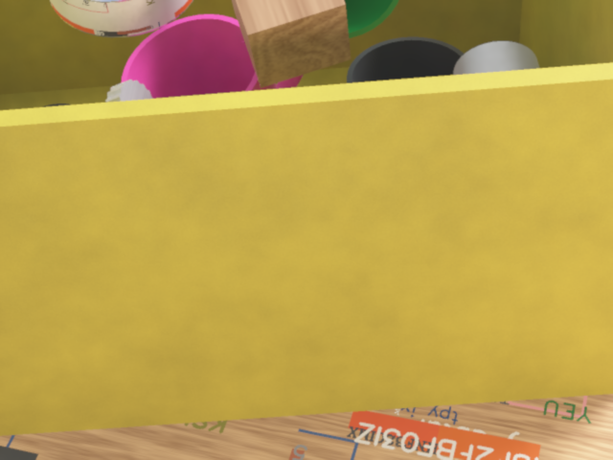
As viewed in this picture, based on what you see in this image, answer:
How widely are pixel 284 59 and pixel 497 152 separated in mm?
133

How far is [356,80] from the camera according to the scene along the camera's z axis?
2.220 feet

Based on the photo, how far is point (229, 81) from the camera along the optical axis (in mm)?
657

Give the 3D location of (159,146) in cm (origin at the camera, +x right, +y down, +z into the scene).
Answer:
(-6.1, -3.5, 47.2)

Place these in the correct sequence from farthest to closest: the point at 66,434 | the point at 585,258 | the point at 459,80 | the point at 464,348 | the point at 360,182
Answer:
1. the point at 66,434
2. the point at 464,348
3. the point at 585,258
4. the point at 360,182
5. the point at 459,80

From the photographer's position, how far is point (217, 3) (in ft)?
2.527

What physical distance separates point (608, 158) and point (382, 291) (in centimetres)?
12.5

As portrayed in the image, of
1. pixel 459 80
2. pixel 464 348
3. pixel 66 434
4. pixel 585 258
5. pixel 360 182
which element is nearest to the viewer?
pixel 459 80

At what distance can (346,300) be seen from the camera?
0.549 m

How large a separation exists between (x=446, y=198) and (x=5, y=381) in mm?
251

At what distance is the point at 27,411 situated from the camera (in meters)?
0.608

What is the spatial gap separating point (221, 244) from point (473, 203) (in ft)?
0.376

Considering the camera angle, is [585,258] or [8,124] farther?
[585,258]

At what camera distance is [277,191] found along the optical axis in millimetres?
494

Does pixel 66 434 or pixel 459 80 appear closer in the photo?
pixel 459 80

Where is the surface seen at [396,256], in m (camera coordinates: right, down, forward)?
(0.041, 0.012, 0.527)

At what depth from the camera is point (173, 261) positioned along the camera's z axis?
52.4cm

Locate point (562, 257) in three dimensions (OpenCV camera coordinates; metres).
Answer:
(0.119, 0.013, 0.531)

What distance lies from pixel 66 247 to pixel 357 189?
0.135 metres

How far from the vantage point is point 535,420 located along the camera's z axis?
60.5 cm

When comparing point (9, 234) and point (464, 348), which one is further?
point (464, 348)

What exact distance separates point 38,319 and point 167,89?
161 millimetres

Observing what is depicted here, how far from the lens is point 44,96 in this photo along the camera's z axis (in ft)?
2.680
